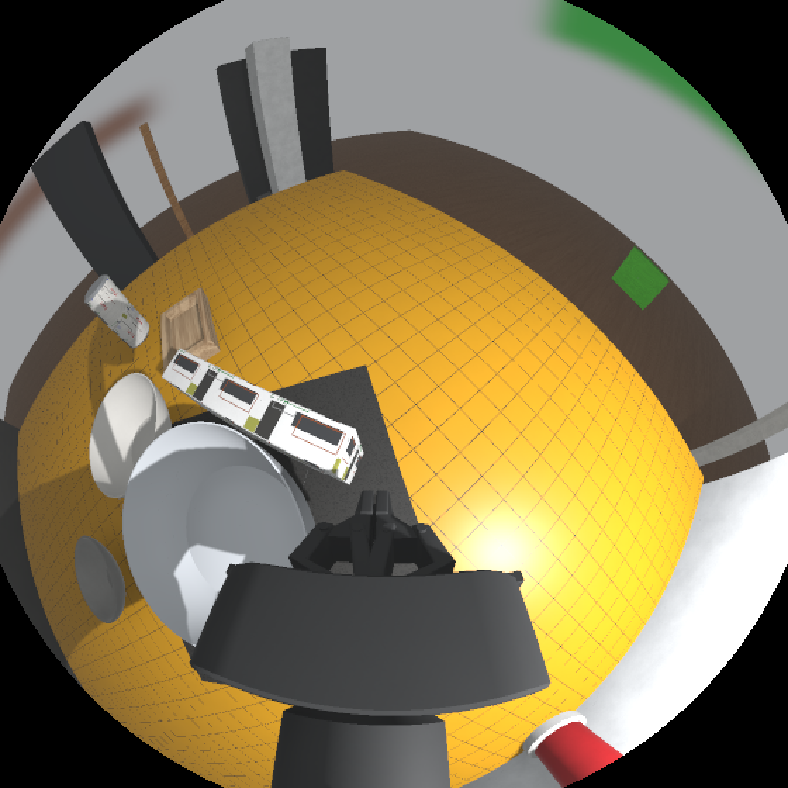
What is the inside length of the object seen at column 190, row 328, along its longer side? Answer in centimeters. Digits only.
10.8

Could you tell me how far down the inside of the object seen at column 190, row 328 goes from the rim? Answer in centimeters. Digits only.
1.7

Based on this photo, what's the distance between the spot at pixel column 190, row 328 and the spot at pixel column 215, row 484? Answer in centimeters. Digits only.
22.9

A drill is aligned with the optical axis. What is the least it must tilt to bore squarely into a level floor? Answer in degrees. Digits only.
24

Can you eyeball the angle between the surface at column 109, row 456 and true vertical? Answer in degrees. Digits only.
27

